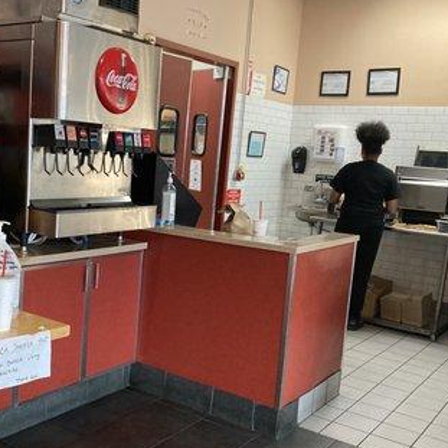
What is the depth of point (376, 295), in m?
5.77
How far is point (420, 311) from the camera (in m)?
5.54
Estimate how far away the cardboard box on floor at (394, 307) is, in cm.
563.7
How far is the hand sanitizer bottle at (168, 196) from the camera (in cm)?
377.4
